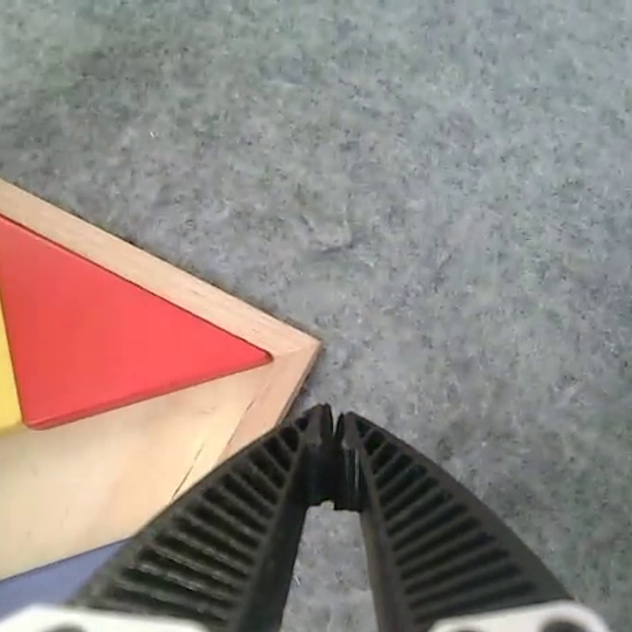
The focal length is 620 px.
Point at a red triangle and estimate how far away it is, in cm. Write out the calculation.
Pixel: (93, 329)
Edge pixels: (57, 424), (129, 283)
Apparent span = sqrt((129 - 57)^2 + (424 - 283)^2) = 158 px
True span: about 4.5 cm
Depth = focal length * true span / apparent span = 620 * 4.5 / 158 = 17.7 cm
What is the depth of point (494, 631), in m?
0.074
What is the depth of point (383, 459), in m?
0.117
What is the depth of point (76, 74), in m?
0.214
